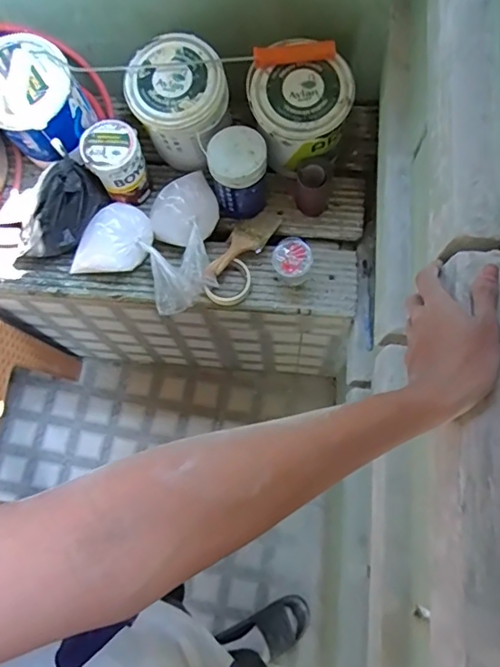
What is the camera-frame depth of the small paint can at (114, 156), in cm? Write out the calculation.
Edges: (115, 119), (115, 201)
Actual span across the view ~ 16.4 cm
Span in pixels = 201 - 119 = 82 px
Focal length ~ 520 px
Depth = focal length * actual span / span in pixels = 520 * 16.4 / 82 = 104.0 cm
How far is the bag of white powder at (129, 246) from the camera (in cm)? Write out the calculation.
Edges: (84, 230), (205, 285)
Actual span across the view ~ 25.9 cm
Span in pixels = sqrt((205 - 84)**2 + (285 - 230)**2) = 133 px
Depth = focal length * actual span / span in pixels = 520 * 25.9 / 133 = 101.3 cm
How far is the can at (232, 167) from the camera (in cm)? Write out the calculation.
Edges: (236, 125), (236, 219)
Actual span across the view ~ 18.6 cm
Span in pixels = 219 - 125 = 94 px
Depth = focal length * actual span / span in pixels = 520 * 18.6 / 94 = 102.9 cm
